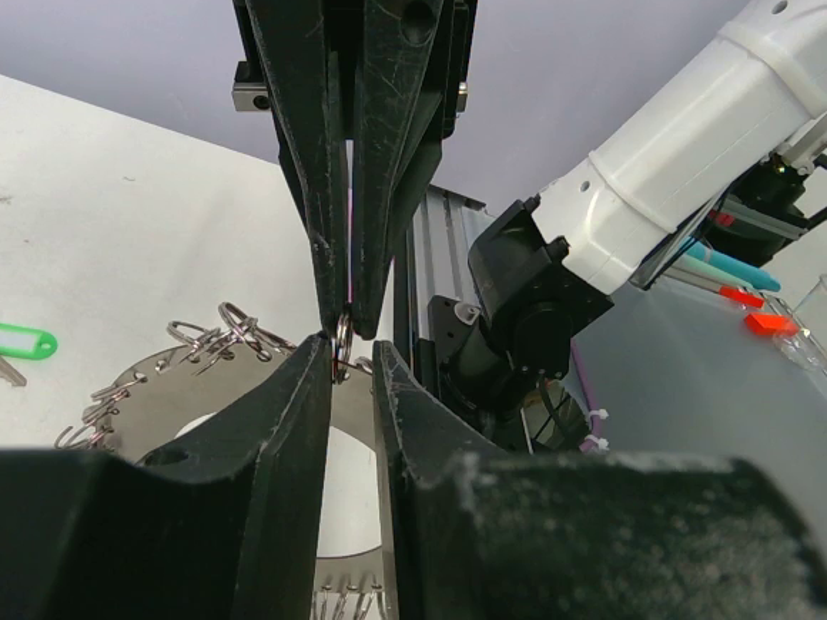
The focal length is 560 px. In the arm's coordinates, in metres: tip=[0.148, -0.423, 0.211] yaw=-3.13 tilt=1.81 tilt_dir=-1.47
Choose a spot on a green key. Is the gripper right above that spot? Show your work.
Green key: pixel (3, 342)
Spot straight below the gripper: (348, 348)
Offset right in the picture: about -0.160 m
Offset up in the picture: about 0.129 m
Picture right, in the arm's axes = (cos(yaw), sin(yaw)) = (cos(-3.13), sin(-3.13)) = (-1.000, -0.012)
Picture up, in the arm's axes = (-sin(yaw), cos(yaw)) = (0.012, -1.000)
Move = offset right * picture right + offset up * picture up = -0.160 * (-1.000, -0.012) + 0.129 * (0.012, -1.000) = (0.162, -0.127) m
New position = tip + move = (0.148, -0.423) + (0.162, -0.127) = (0.310, -0.550) m
Length of the move = sqrt(0.162^2 + (-0.127)^2) = 0.206 m
Lined up (within 0.02 m)? 0.206 >= 0.02, so no
